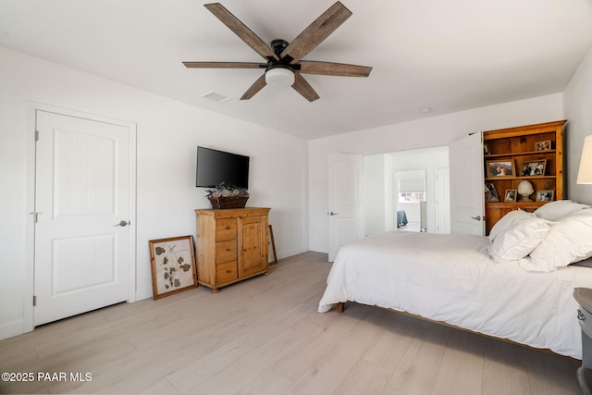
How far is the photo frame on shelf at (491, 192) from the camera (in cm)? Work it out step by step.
Endpoints: (491, 183), (491, 201)
True size ≈ 25.9 cm
Size in pixels = 201 − 183 = 18 px
Focal length ≈ 240 px
Depth = focal length × true size ÷ size in pixels = 240 × 25.9 ÷ 18 = 345.3 cm
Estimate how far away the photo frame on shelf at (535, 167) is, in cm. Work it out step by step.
Endpoints: (521, 168), (546, 167)
True size ≈ 32.2 cm
Size in pixels = √((546 − 521)² + (168 − 167)²) = 25 px
Depth = focal length × true size ÷ size in pixels = 240 × 32.2 ÷ 25 = 309.1 cm
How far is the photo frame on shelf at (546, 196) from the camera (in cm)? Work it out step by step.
Endpoints: (536, 195), (554, 195)
True size ≈ 23.2 cm
Size in pixels = 554 − 536 = 18 px
Depth = focal length × true size ÷ size in pixels = 240 × 23.2 ÷ 18 = 309.3 cm
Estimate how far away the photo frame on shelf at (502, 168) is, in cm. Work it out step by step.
Endpoints: (486, 169), (515, 168)
True size ≈ 40.1 cm
Size in pixels = √((515 − 486)² + (169 − 168)²) = 29 px
Depth = focal length × true size ÷ size in pixels = 240 × 40.1 ÷ 29 = 331.9 cm
